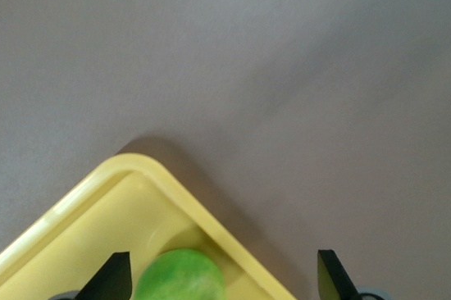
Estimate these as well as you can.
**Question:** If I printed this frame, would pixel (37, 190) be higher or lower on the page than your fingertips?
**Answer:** In the frame, pixel (37, 190) appears higher than the fingertips.

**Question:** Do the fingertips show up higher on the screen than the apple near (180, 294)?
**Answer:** Yes.

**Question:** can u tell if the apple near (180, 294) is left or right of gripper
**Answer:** I'm going with left.

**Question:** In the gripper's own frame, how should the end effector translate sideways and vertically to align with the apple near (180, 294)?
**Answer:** You'd move 1.6 inches left and 2.9 inches down.

